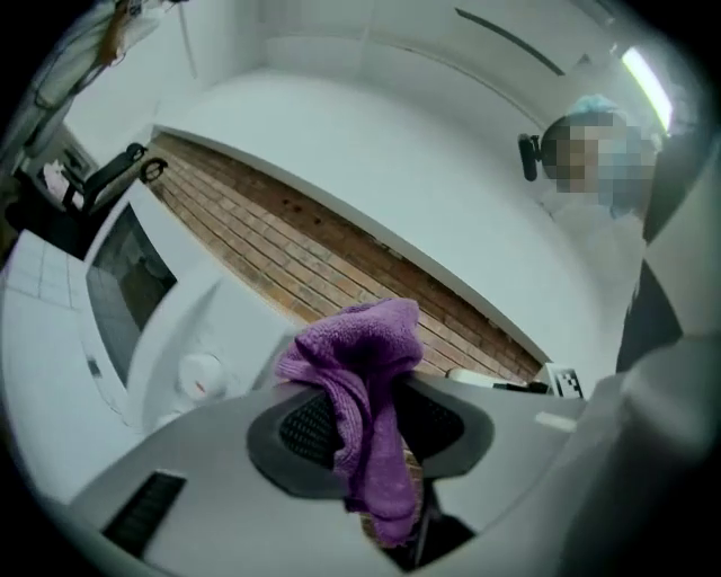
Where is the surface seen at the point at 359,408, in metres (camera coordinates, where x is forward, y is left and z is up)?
(0.089, 0.002, -0.073)

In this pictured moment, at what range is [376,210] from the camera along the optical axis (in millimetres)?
614

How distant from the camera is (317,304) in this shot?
622mm

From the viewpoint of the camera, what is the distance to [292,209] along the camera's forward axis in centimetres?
71.3

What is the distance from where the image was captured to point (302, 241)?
0.680 metres

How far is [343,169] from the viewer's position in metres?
0.648

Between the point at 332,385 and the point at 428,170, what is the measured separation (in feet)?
3.299

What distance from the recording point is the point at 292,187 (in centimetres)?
68.9

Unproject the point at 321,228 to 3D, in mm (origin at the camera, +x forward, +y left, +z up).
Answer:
(711, 182, 256)

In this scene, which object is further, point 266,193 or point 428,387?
point 266,193

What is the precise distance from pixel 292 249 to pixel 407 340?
2.218 ft

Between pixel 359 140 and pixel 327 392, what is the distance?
1052 mm

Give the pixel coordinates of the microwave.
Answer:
(135, 281)

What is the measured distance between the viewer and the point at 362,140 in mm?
736

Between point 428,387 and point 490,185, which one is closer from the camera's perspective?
point 428,387

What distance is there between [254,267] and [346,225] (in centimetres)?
42.9

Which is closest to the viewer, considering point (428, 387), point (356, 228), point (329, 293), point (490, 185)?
point (428, 387)

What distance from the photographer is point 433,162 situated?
78.9cm

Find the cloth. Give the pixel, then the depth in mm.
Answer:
[367, 372], 98 mm
